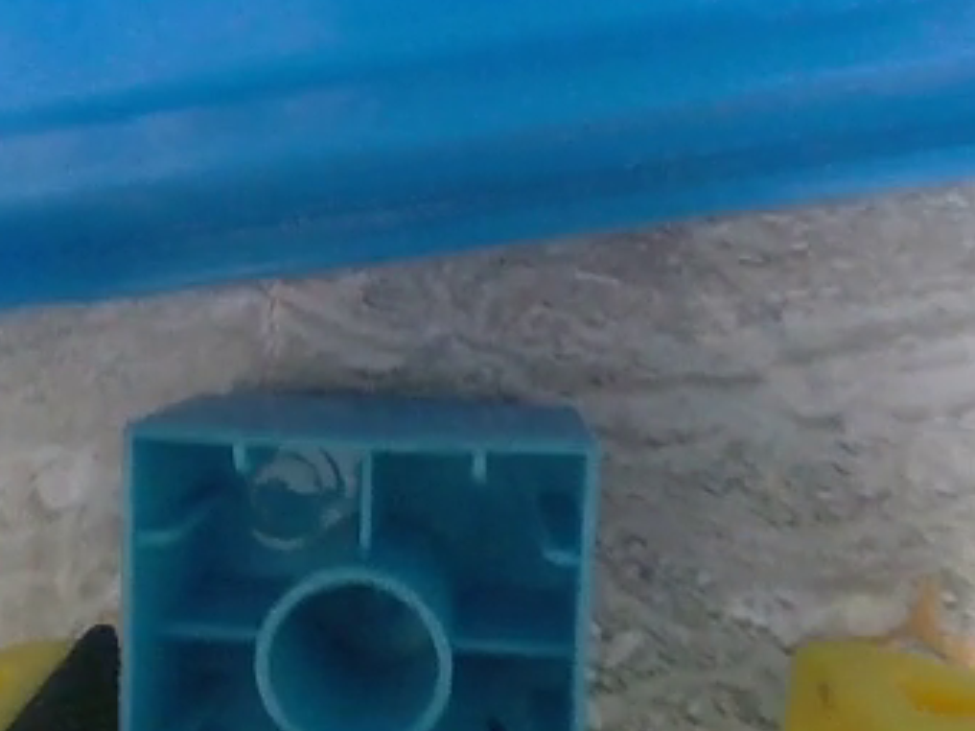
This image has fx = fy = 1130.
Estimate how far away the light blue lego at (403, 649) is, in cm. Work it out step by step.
True size: about 3.2 cm
Opposite edges: (125, 637), (581, 657)
Apparent size = sqrt((581 - 125)^2 + (657 - 637)^2) = 456 px
Distance = focal length * true size / apparent size = 1130 * 3.2 / 456 = 7.9 cm
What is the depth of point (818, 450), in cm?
9.5
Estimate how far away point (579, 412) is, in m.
0.09
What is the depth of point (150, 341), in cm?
9.9
